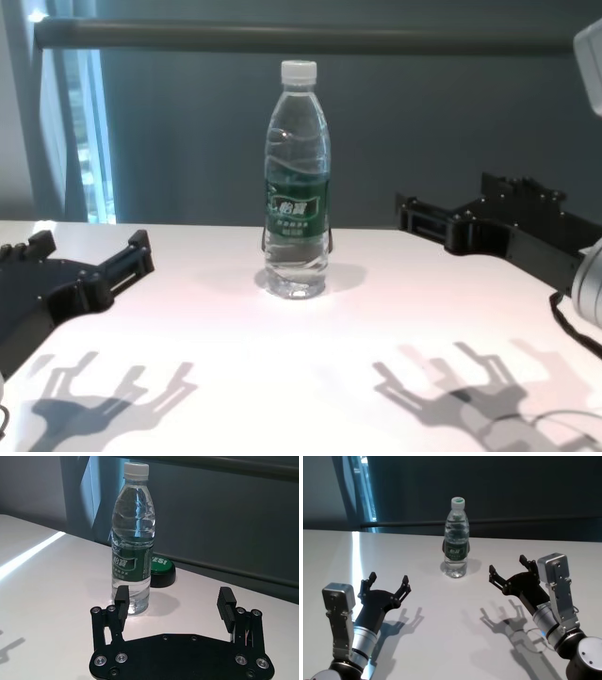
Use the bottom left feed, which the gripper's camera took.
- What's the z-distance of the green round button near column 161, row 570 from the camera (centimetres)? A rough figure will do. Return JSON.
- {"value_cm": 42}
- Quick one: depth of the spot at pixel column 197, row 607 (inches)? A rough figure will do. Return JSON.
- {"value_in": 15}
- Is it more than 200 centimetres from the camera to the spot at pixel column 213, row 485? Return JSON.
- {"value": false}
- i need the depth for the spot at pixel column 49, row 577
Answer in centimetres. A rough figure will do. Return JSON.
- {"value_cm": 42}
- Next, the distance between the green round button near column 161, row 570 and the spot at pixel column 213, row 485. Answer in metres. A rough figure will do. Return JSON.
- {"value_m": 0.61}
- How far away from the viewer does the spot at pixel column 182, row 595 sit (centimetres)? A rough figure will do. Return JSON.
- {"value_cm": 41}
